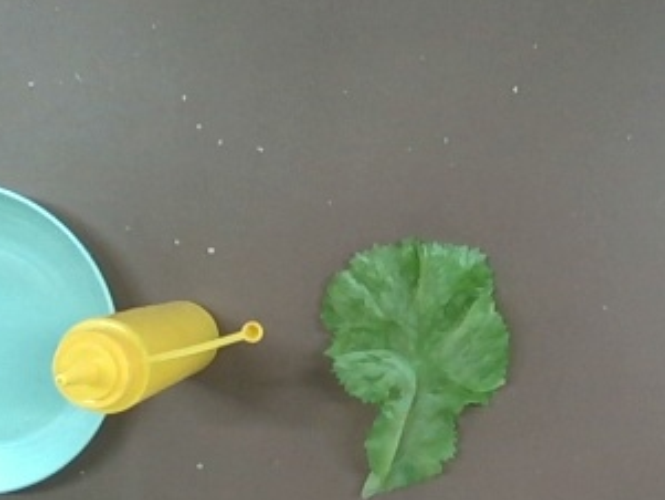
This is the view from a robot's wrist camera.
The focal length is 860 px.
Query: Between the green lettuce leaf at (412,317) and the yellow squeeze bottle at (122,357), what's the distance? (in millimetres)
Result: 196
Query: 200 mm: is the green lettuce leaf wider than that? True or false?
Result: false
